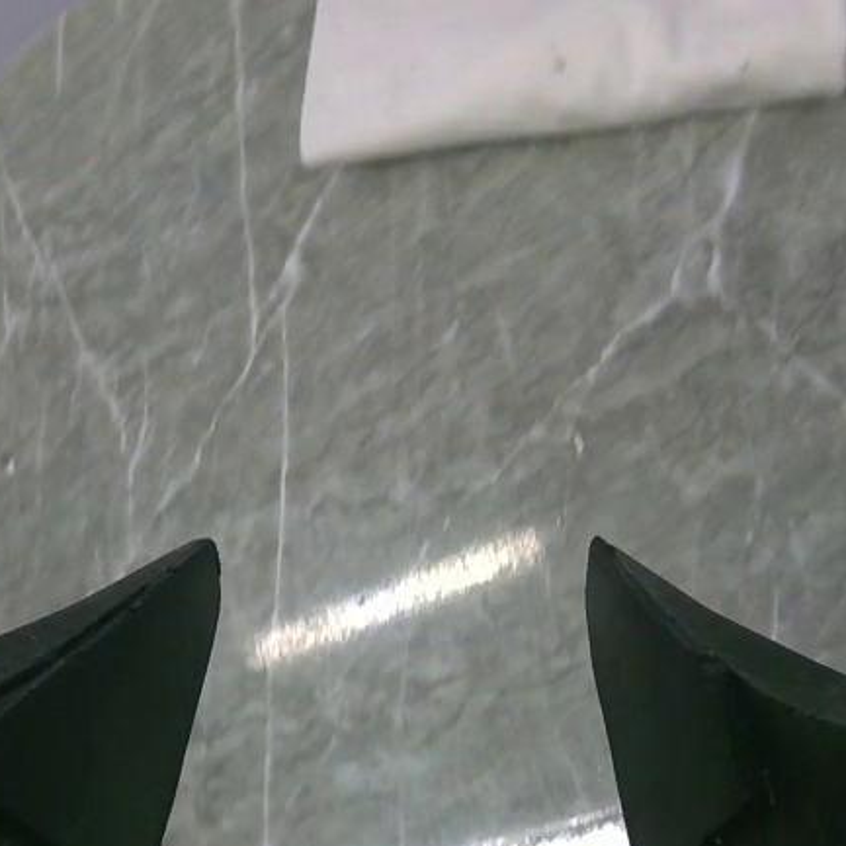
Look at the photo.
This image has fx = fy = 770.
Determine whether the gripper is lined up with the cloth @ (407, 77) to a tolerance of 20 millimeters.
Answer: no
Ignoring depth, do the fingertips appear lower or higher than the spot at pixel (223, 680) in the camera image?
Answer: higher
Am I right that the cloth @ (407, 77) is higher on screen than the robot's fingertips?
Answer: yes
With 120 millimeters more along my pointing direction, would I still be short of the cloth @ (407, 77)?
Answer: yes
